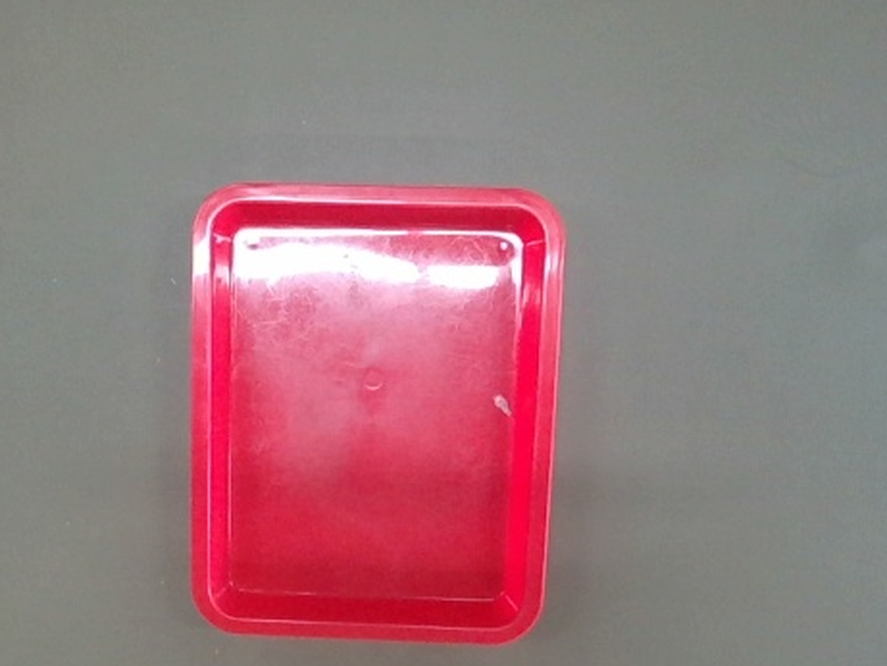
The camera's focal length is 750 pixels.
### Measured side to side, is the plain red tray at (380,412) larger than 20 cm? Return a boolean.
True

### Where along the depth axis is the plain red tray at (380,412), counting from the camera?
57.2 cm from the camera.

